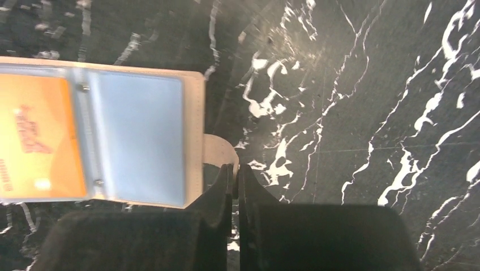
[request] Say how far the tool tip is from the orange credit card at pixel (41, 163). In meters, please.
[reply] 0.126 m
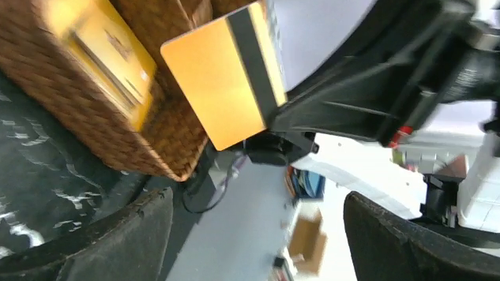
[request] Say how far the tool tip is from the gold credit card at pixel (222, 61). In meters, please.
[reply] 0.073 m
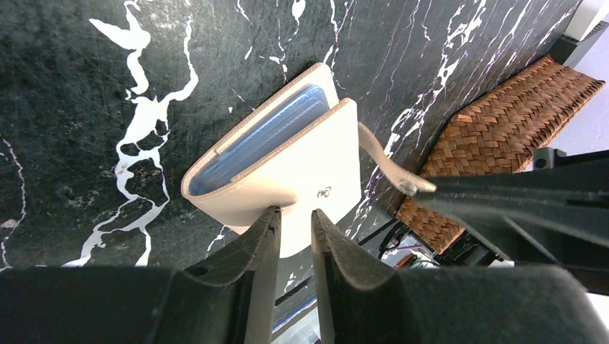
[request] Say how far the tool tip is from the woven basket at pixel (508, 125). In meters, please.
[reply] 0.272 m
